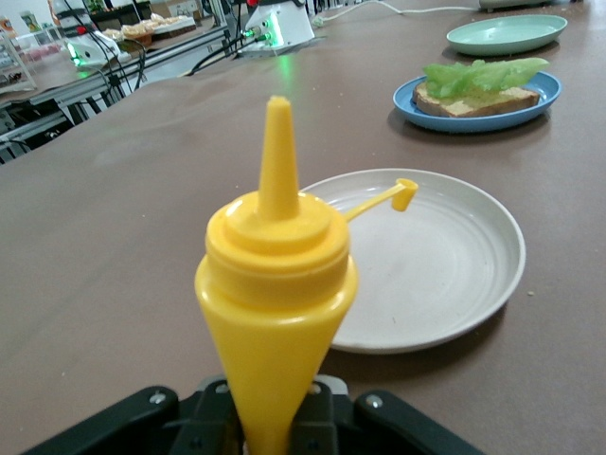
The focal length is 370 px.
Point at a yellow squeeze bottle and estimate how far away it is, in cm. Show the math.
Location: (276, 283)
Edges: (205, 246), (346, 314)
Span in pixels = sqrt((346 - 205)^2 + (314 - 246)^2) = 157 px
Actual span: about 4.1 cm
Depth = focal length * actual span / span in pixels = 370 * 4.1 / 157 = 9.7 cm
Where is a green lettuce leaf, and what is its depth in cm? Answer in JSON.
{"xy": [479, 77], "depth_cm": 43.8}
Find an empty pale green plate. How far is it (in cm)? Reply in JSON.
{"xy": [507, 33], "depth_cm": 71.3}
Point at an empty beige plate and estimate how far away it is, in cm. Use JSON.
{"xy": [445, 276], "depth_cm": 25.9}
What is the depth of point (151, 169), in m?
0.518
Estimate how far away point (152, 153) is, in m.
0.568
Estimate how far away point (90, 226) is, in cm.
41.9
